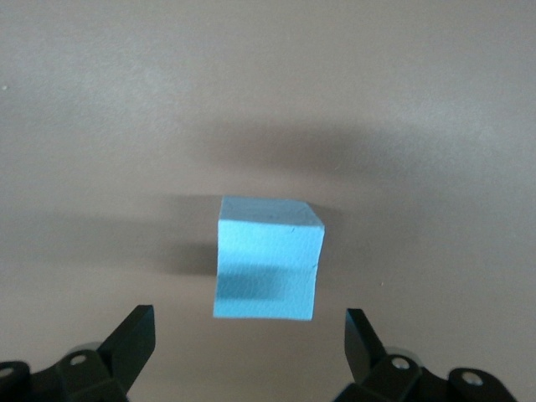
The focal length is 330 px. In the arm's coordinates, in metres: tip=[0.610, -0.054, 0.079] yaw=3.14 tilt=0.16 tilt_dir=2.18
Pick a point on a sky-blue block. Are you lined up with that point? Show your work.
Sky-blue block: at (270, 239)
Going straight down, the gripper lands at: (248, 303)
Error right in the image ≈ 0.014 m
Error up in the image ≈ 0.039 m
Image right, in the arm's axes = (cos(yaw), sin(yaw)) = (cos(3.14), sin(3.14)) = (-1.000, 0.002)
Image up, in the arm's axes = (-sin(yaw), cos(yaw)) = (-0.002, -1.000)
Move = error right · image right + error up · image up = 0.014 · (-1.000, 0.002) + 0.039 · (-0.002, -1.000) = (-0.014, -0.039) m
New position = tip + move = (0.610, -0.054) + (-0.014, -0.039) = (0.596, -0.093) m
Length of the move = √((-0.014)² + (-0.039)²) = 0.041 m
Lined up (within 0.02 m)? 0.041 ≥ 0.02, so no
